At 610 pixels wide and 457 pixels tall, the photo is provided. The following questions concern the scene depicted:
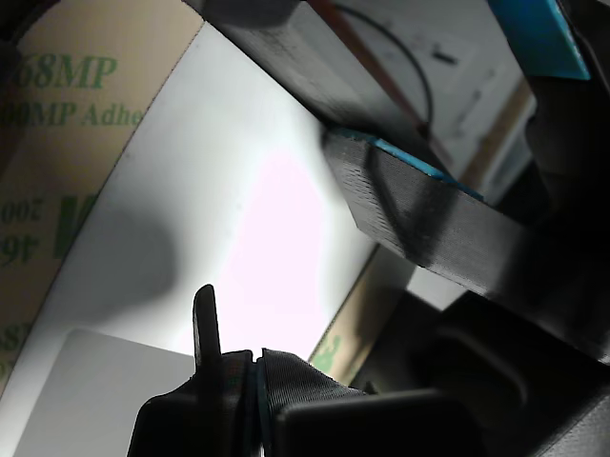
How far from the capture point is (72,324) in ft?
0.40

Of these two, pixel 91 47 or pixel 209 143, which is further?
pixel 209 143

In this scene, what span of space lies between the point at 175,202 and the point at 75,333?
0.03 metres

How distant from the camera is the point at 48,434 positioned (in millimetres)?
127

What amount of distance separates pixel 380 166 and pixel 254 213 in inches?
1.31

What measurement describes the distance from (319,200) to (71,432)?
84 millimetres

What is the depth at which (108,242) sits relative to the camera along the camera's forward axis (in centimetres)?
11.9

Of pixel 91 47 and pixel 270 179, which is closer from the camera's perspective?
pixel 91 47

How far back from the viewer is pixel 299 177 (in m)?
0.15

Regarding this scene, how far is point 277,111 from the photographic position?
0.14 m

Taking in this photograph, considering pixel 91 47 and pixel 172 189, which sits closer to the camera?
pixel 91 47

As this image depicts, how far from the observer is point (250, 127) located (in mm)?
135

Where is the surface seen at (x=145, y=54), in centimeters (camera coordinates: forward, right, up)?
(10.6, -3.0, 3.3)

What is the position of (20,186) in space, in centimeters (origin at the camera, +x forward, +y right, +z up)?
(9.8, -4.9, 1.0)

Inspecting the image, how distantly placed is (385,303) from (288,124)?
0.09 meters

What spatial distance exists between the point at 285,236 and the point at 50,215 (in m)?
0.07

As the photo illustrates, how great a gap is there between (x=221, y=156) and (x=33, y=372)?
0.195ft

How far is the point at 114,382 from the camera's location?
0.450 feet

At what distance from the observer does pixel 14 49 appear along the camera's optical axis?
0.09 m

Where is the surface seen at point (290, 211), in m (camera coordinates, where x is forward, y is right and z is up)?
(0.158, -0.006, 0.008)

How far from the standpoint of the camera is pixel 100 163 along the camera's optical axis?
0.357 feet
